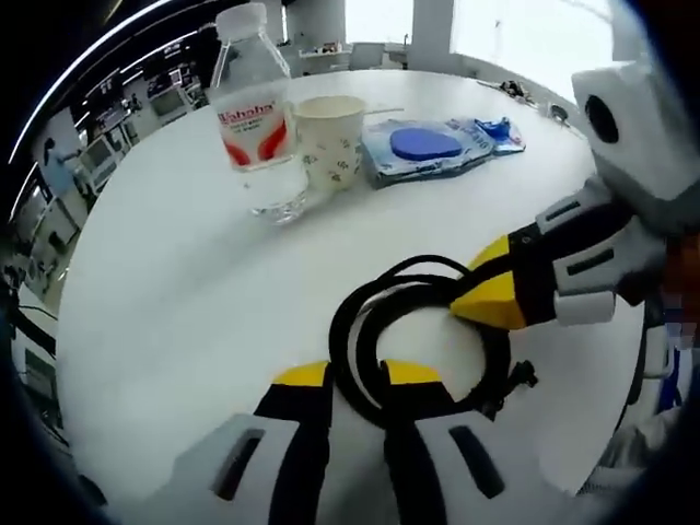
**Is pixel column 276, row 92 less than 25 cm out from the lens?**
yes

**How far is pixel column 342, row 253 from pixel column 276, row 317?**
Estimated: 6.8 cm.

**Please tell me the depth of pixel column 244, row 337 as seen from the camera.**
13.2 cm from the camera.

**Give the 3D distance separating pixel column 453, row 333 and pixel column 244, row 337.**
Around 13.5 cm, point to point.

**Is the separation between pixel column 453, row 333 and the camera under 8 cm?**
no

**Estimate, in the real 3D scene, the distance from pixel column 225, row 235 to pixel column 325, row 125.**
12.8 cm or so.

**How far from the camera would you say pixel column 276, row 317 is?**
It's roughly 14.1 cm from the lens.

